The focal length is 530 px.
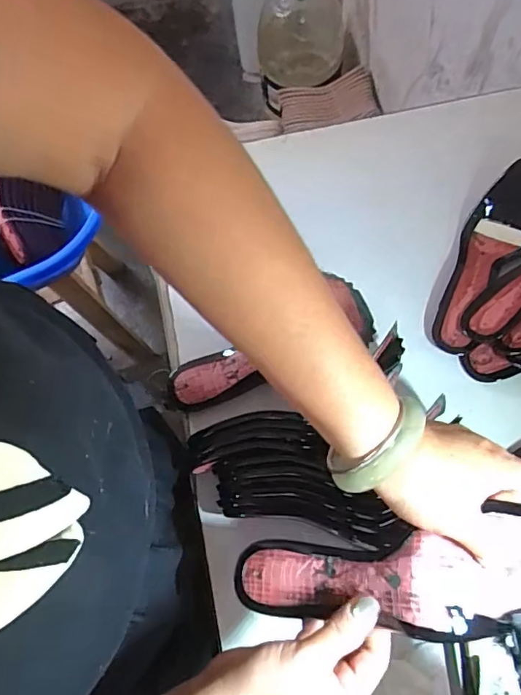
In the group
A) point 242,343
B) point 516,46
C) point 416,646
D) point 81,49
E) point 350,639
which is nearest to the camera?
point 81,49

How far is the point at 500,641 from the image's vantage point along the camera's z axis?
310 millimetres

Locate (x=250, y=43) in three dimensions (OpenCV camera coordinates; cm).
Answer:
(-2.6, -85.2, 153.1)

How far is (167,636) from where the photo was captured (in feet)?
1.424

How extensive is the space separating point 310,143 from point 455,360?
1.036ft

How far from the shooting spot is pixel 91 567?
0.890 feet

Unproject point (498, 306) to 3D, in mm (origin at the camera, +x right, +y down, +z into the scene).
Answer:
(245, -42, 536)

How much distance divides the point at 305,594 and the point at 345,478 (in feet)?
0.363

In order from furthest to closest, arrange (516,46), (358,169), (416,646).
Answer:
(516,46)
(358,169)
(416,646)

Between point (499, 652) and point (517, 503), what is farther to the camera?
point (517, 503)

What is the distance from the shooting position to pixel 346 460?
0.995ft

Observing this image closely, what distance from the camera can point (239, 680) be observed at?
0.304 metres

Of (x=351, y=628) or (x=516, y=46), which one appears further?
(x=516, y=46)

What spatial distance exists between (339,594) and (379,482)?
10.5 cm

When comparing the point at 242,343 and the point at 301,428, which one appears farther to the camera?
the point at 301,428

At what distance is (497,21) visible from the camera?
2.580ft

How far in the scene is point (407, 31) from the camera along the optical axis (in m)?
1.093

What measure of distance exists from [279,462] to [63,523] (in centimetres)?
30.6

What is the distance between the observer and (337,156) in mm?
651

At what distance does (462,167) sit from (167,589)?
56.1 cm

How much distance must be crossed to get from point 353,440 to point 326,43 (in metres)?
1.538

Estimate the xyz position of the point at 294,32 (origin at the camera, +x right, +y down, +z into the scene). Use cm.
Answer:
(8.6, -77.4, 133.9)

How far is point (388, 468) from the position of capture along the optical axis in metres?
0.297
